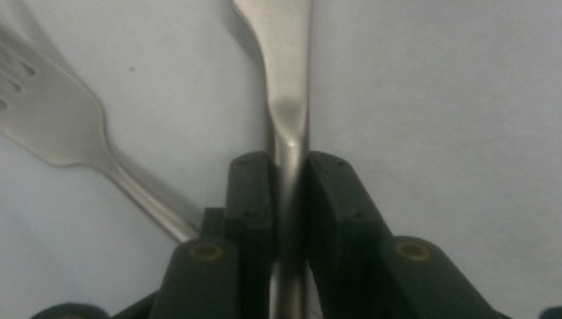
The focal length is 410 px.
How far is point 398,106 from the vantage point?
115 mm

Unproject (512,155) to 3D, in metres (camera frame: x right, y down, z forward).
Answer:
(0.063, -0.001, 0.117)

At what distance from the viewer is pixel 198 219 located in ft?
0.369

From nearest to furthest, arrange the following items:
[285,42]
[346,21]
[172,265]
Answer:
[172,265] → [285,42] → [346,21]

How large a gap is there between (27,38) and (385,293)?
0.367 ft

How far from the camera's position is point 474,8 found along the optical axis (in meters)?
0.116

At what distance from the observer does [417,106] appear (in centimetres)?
11.5

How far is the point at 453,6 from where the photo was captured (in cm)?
11.5

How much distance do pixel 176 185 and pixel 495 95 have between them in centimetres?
9.1

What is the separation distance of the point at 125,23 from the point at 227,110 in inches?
1.47

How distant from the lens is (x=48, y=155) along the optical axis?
10.9 cm

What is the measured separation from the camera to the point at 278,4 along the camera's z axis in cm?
9.3

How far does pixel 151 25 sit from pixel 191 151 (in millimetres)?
37

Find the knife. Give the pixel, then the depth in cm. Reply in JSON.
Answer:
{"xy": [285, 119], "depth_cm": 9.2}

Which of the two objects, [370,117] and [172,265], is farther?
[370,117]

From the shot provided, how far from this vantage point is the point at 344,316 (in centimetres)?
7.5

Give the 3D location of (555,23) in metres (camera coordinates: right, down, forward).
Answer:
(0.075, -0.037, 0.117)

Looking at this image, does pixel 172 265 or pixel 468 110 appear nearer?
pixel 172 265
